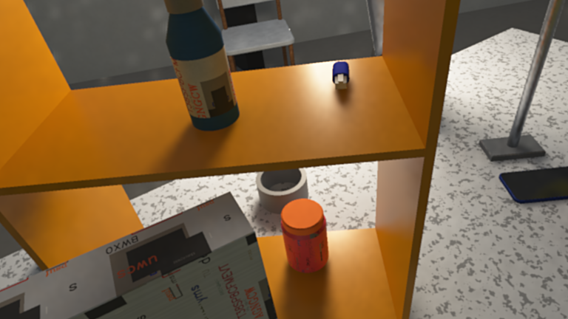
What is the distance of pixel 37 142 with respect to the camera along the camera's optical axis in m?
0.386

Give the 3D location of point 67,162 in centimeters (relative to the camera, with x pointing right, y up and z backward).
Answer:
(-19.7, -0.3, -35.1)

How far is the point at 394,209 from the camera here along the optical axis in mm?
452

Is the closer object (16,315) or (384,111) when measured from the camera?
(16,315)

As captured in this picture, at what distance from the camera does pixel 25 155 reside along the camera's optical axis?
37.0 cm

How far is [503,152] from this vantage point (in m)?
0.724

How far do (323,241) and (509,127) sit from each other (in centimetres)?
52.6

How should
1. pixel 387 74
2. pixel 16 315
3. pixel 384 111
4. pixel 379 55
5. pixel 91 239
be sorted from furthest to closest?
pixel 379 55
pixel 91 239
pixel 387 74
pixel 384 111
pixel 16 315

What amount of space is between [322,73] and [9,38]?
0.319 metres

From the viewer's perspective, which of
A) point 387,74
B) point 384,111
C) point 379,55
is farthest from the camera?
point 379,55

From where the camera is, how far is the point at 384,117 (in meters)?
0.345

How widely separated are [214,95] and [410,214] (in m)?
0.219

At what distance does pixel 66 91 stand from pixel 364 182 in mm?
507

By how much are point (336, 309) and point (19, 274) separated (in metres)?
0.540

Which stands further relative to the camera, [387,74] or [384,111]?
[387,74]

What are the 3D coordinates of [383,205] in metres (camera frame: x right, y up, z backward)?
(0.138, -0.064, -0.528)

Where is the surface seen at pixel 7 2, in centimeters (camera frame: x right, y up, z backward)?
(-27.4, 15.6, -38.4)

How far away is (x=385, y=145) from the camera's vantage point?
31.4 centimetres

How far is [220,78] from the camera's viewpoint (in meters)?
0.337

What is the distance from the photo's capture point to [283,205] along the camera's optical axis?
0.678m

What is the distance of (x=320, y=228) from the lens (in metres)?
0.533

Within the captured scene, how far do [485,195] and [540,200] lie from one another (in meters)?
0.082
